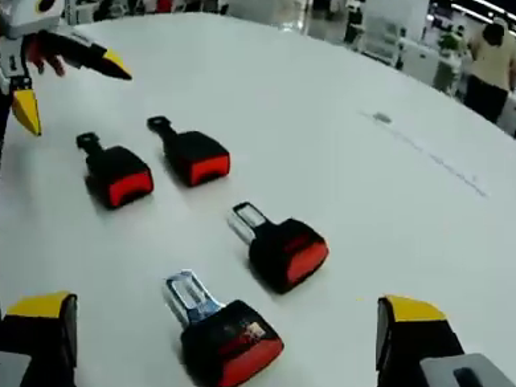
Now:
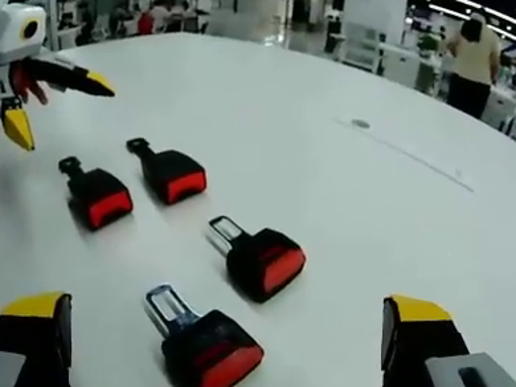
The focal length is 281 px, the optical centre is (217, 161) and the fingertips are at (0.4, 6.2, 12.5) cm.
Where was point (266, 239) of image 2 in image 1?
[291, 229]
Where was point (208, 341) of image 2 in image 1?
[230, 332]
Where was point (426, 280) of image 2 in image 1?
[438, 282]
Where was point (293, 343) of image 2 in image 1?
[313, 337]
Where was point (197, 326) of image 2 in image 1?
[218, 316]
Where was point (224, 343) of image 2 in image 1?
[246, 335]
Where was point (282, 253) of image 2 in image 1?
[307, 245]
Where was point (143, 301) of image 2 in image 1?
[163, 287]
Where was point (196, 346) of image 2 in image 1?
[216, 337]
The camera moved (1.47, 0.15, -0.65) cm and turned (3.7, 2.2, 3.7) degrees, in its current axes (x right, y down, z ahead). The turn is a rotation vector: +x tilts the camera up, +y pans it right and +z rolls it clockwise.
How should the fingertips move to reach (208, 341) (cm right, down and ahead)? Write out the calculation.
Same point in image 1: (230, 332)
Lens distortion: too large to triangulate
Depth ≈ 14.0 cm
Right of the camera ≈ -0.5 cm
Down from the camera ≈ 10.5 cm
From the fingertips = (right, down, depth) − fingertips = (-0.5, 10.5, 14.0) − (0.4, 6.2, 12.5) = (-0.9, 4.3, 1.5) cm
Would the fingertips close on that exact spot? no
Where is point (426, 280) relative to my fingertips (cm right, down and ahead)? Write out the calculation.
Same point in image 1: (438, 282)
Lens distortion: too large to triangulate
Depth ≈ 19.4 cm
Right of the camera ≈ 19.9 cm
Down from the camera ≈ 11.3 cm
From the fingertips = (right, down, depth) − fingertips = (19.9, 11.3, 19.4) − (0.4, 6.2, 12.5) = (19.5, 5.1, 6.9) cm
Would the fingertips close on that exact spot? no
